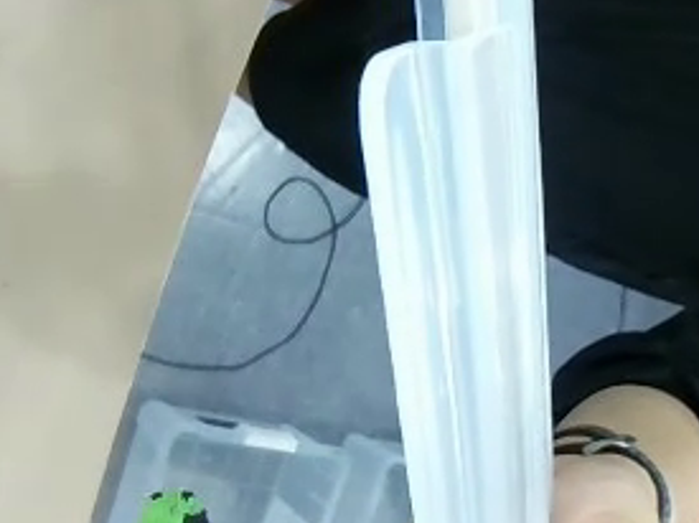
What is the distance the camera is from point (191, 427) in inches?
60.09

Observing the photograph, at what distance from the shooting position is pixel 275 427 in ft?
5.411

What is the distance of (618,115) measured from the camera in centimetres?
45.1

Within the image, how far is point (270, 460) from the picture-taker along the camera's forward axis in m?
1.640

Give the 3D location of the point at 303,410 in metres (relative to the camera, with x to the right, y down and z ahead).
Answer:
(-0.088, 0.276, 1.715)

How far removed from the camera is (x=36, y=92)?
50.3 cm

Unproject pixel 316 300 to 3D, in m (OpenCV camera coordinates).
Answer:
(-0.061, 0.071, 1.674)

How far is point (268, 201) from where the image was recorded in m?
1.577

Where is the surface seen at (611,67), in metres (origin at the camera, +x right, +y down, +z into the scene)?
(0.131, -0.099, 0.450)

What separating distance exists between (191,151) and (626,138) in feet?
0.852

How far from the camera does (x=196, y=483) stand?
159.2 centimetres

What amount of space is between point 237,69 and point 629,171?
24.8 centimetres

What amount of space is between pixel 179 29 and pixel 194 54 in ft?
0.061

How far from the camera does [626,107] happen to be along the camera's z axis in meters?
0.446

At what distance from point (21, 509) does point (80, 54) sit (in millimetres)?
282

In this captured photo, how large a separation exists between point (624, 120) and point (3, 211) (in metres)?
0.344

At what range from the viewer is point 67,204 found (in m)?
0.529
